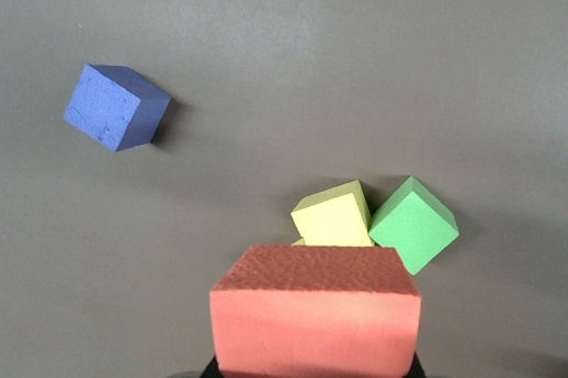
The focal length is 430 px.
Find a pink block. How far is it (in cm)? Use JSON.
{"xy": [315, 323], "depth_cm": 11.9}
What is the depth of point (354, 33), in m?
0.410
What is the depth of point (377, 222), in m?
0.404
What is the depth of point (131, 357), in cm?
54.7
